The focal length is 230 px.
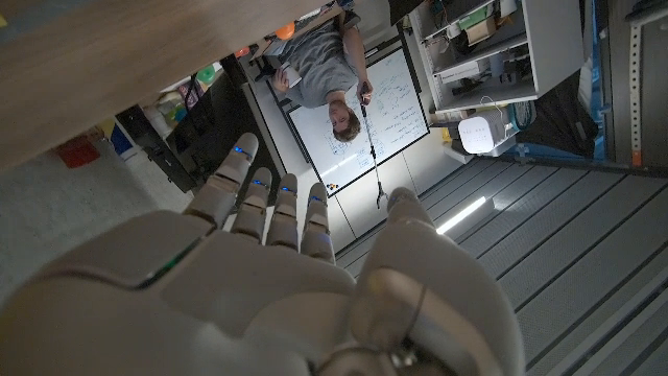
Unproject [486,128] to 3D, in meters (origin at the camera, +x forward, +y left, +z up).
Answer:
(1.847, -1.257, 0.477)

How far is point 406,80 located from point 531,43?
0.867 metres

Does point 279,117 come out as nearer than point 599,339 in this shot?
No

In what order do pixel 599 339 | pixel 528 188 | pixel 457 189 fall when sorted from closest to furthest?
pixel 599 339 < pixel 528 188 < pixel 457 189

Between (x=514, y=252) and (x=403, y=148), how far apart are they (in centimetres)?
116.4

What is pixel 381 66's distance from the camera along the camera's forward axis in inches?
78.80

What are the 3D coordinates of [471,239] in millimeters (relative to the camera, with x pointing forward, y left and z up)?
(1791, -1098, -329)

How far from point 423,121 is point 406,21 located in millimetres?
846

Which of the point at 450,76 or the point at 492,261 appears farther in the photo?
the point at 450,76

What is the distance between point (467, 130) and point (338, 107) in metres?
1.179

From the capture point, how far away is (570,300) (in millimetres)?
1210

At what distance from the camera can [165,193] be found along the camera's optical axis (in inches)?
42.97

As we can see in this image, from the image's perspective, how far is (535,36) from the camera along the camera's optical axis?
4.699 feet

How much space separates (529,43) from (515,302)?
1.450 metres

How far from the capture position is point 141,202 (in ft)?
2.936

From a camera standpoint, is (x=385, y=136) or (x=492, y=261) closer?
(x=492, y=261)

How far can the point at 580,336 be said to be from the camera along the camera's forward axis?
108.6cm

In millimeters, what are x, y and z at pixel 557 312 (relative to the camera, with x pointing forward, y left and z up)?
(1192, -1176, -567)

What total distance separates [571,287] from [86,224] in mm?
2094

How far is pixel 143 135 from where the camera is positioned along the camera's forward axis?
48.9 centimetres

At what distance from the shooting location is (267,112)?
2.104 m

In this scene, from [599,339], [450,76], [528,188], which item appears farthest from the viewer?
[450,76]

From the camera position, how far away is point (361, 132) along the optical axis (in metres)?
2.066
